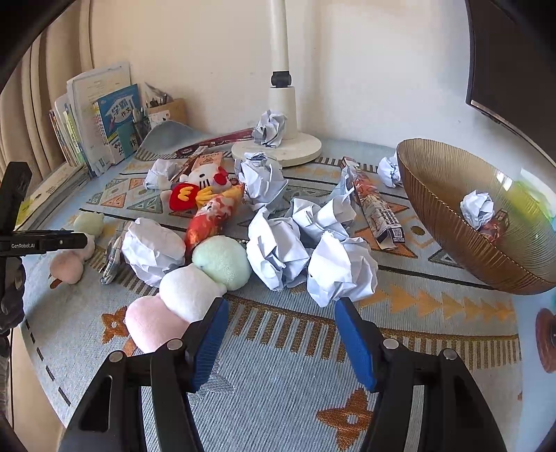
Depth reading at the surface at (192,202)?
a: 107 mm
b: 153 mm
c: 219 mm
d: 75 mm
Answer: c: 219 mm
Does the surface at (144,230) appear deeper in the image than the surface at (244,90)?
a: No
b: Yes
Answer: a: No
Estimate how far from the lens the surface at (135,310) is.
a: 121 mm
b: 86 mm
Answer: a: 121 mm
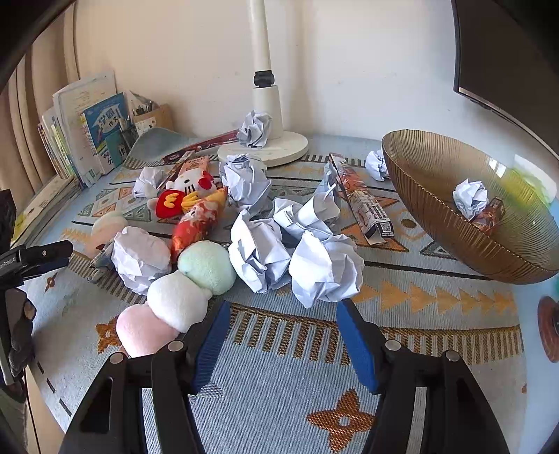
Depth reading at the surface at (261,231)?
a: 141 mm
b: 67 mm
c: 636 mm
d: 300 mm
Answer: a: 141 mm
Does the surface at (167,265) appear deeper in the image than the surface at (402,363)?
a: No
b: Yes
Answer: b: Yes
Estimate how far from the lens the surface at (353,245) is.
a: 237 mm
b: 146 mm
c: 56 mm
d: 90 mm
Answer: b: 146 mm
